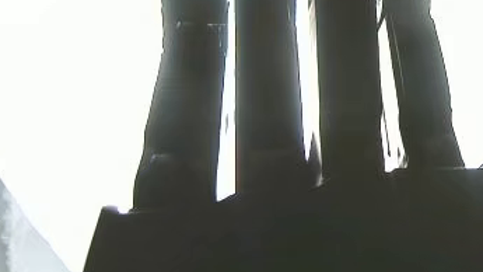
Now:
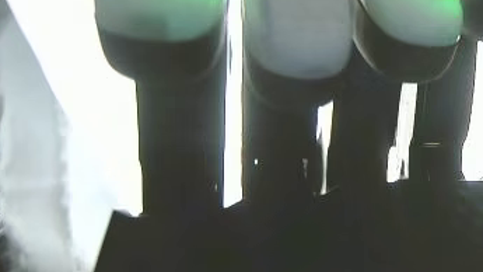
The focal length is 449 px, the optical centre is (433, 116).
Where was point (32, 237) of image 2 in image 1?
out of view
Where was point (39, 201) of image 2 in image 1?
out of view
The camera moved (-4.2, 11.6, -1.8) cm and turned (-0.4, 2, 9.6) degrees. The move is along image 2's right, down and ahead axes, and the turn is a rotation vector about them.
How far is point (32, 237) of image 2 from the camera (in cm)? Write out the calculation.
Same point in image 1: out of view, so can't triangulate
Depth by eye: about 37.7 cm
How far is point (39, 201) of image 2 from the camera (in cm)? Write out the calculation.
Same point in image 1: out of view, so can't triangulate
Depth by eye: about 38.0 cm
